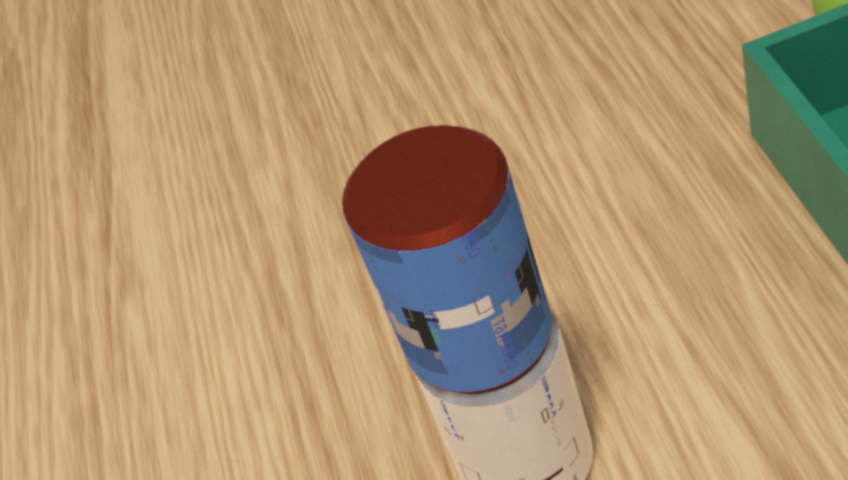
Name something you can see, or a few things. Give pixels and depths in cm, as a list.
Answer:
- can [450, 256]: 53.9 cm

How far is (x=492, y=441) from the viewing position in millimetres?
632

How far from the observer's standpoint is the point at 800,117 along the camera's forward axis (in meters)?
0.726

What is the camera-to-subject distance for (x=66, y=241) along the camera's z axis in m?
0.934

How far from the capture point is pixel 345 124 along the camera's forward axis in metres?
0.942

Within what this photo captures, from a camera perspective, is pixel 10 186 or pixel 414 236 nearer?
pixel 414 236

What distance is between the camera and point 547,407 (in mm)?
628

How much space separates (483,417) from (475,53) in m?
0.407

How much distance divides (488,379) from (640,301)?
19.3cm

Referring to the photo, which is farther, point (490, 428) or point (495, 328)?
point (490, 428)

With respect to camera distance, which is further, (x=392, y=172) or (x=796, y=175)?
(x=796, y=175)

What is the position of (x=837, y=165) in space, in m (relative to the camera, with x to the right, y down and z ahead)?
(0.222, -0.040, 0.696)

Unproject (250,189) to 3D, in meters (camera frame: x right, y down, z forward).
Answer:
(-0.123, -0.036, 0.920)

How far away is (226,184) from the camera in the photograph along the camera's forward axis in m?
0.931

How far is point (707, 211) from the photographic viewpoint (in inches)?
31.41

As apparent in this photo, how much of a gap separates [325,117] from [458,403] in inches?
15.29

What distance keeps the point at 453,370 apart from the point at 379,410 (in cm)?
17.3

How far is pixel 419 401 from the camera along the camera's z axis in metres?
0.756
